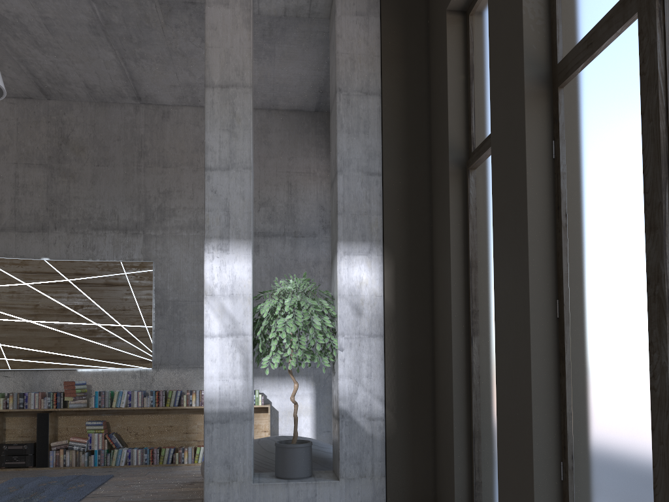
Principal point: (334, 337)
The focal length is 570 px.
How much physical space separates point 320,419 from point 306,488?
344cm

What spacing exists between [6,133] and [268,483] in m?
6.54

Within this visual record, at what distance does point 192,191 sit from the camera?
827 centimetres

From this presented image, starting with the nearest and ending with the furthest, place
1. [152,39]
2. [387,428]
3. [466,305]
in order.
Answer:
[466,305], [387,428], [152,39]

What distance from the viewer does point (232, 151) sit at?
4958 mm

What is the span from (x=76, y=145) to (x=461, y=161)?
5.95 m

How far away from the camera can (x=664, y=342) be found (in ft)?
7.64

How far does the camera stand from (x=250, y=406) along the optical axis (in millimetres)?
4874

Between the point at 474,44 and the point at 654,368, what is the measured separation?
3356 mm

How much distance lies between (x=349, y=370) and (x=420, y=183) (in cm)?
180

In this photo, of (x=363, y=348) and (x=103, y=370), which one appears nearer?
(x=363, y=348)

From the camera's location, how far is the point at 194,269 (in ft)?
27.0

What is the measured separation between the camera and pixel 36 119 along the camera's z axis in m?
8.06

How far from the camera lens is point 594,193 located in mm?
2945

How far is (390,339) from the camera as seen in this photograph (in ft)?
16.5

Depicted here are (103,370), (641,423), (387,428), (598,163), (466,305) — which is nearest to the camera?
(641,423)

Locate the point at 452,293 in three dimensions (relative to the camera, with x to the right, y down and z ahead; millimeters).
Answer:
(946, -349, 4598)

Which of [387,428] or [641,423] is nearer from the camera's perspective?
[641,423]

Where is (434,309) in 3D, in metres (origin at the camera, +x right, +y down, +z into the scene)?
(0.88, -0.25, 5.05)

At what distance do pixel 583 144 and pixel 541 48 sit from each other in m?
0.71

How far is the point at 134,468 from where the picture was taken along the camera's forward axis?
7590mm

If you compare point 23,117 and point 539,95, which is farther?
point 23,117

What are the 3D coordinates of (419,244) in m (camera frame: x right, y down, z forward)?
(0.76, -0.82, 5.11)
